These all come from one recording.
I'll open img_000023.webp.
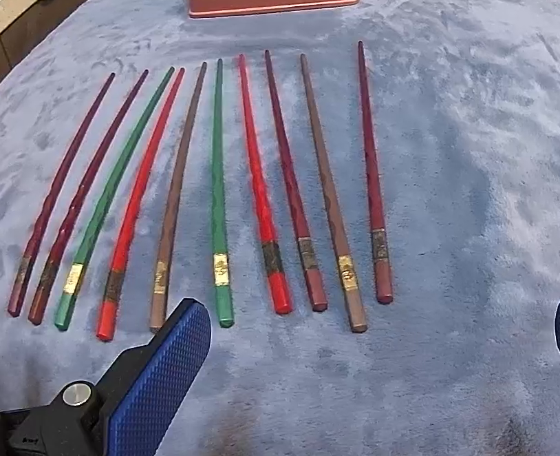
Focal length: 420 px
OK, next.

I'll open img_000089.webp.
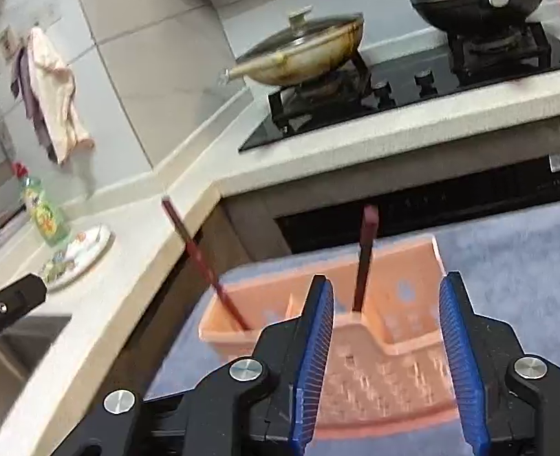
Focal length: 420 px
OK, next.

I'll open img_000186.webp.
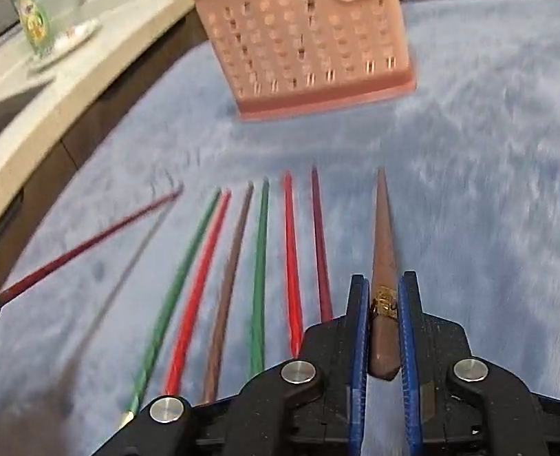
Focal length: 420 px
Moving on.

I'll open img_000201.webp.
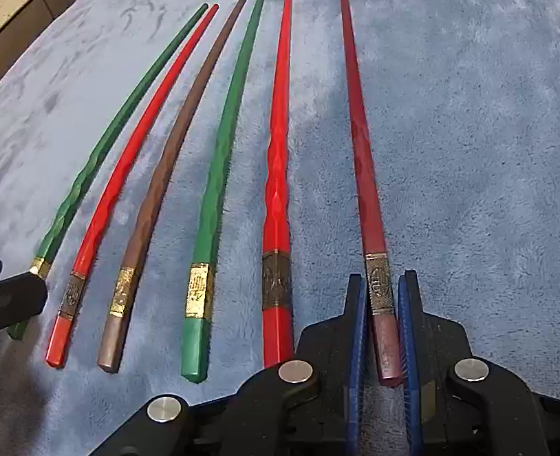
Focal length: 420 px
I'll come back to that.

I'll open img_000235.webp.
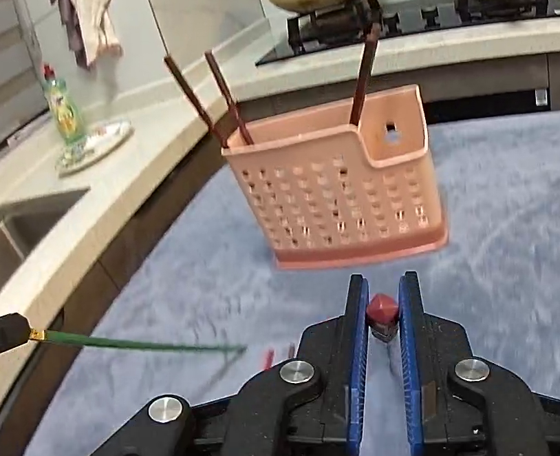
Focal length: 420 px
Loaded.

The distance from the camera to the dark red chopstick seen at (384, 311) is 11.8 centimeters.
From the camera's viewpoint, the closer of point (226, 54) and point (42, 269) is point (42, 269).
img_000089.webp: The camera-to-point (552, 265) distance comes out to 38.0 centimeters.
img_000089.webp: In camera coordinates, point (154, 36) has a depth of 96.4 centimeters.
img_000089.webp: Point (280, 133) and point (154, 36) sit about 42.0 centimeters from each other.
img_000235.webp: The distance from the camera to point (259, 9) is 135.2 centimeters.
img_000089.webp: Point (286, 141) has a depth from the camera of 88.3 centimeters.
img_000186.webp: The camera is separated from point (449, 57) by 39.5 centimeters.
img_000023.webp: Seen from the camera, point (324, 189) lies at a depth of 24.3 centimeters.
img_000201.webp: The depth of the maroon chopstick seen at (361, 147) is 15.7 centimeters.
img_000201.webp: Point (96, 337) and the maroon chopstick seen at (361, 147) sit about 12.7 centimeters from each other.
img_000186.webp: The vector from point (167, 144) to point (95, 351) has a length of 25.0 centimeters.
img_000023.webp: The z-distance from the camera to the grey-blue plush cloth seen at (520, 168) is 23.2 centimeters.
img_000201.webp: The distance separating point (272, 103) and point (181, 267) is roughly 8.3 centimeters.
